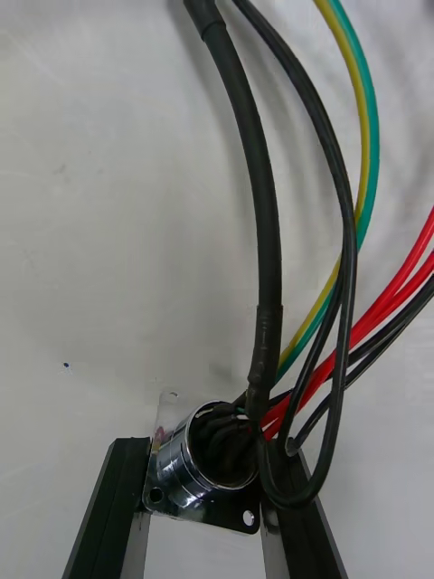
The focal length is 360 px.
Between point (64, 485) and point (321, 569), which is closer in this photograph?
point (321, 569)

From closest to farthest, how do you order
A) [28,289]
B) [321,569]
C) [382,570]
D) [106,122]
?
[321,569] < [106,122] < [28,289] < [382,570]

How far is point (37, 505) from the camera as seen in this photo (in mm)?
160

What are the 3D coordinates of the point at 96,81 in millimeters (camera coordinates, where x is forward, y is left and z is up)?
(104, 35, 61)

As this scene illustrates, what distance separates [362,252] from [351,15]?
65mm

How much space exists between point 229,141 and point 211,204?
1.9 cm

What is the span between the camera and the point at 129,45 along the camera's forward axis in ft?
0.33

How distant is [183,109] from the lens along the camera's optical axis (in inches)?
4.08

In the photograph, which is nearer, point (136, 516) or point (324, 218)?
point (136, 516)

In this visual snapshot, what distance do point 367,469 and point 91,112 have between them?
0.16 meters

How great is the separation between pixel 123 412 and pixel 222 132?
0.353ft

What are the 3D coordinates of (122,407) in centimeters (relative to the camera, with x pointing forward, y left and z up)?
(13.8, 3.6, -4.7)

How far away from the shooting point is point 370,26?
0.305ft

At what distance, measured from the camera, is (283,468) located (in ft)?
0.28

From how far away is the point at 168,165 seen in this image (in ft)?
0.36

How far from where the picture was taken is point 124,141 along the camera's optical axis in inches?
4.26

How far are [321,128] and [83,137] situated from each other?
7.1 centimetres

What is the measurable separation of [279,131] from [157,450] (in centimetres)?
9.4

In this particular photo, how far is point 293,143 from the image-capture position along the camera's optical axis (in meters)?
0.10

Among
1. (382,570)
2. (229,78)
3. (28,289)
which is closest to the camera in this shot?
(229,78)

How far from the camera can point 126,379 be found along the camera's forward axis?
13.4 centimetres

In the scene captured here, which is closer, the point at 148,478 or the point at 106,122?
the point at 148,478

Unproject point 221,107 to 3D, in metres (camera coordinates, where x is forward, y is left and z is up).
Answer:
(0.103, -0.002, 0.053)
